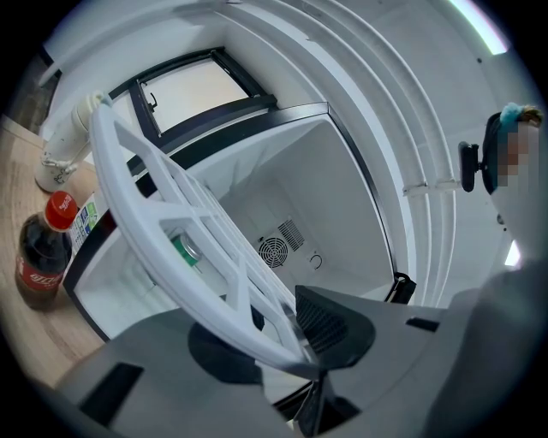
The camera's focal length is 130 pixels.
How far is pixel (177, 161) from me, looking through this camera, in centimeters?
9.0 centimeters

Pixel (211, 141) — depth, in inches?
3.9 inches

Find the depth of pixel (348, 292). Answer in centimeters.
27.9 centimeters

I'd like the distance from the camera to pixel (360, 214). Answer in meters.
0.207 meters

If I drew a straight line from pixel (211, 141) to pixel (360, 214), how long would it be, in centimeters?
24.2 centimeters

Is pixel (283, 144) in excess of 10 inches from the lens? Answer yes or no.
no

